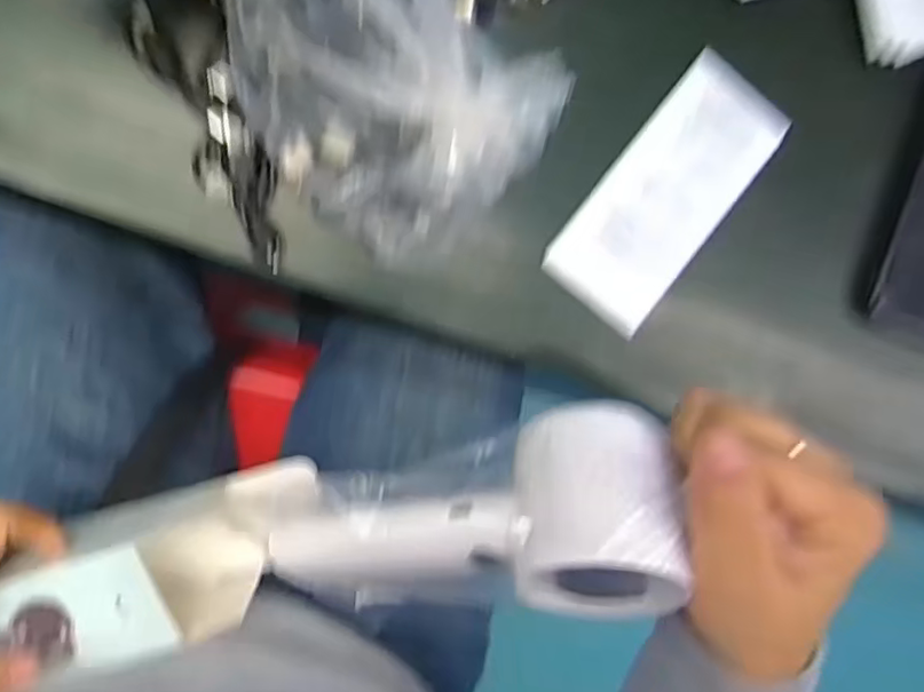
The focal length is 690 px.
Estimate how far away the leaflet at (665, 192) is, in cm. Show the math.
Opposite edges: (752, 85), (582, 301)
Physical span ≈ 12.9 cm
Span in pixels = √((752 - 582)² + (301 - 85)²) = 275 px
Depth = focal length × physical span / span in pixels = 690 × 12.9 / 275 = 32.4 cm
